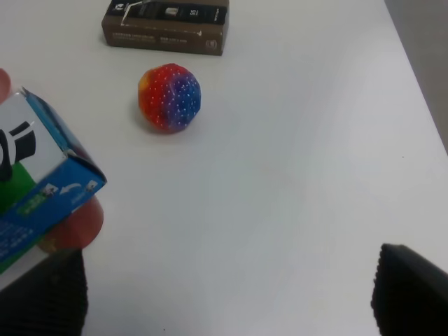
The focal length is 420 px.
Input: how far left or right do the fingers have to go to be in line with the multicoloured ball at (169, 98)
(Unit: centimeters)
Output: That's 4.7 centimeters to the left.
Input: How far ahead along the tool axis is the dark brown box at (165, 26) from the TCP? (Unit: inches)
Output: Approx. 13.7 inches.
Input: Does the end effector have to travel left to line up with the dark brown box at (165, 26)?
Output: yep
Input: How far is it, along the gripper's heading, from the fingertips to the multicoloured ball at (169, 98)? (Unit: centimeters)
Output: That'd be 24.4 centimeters.
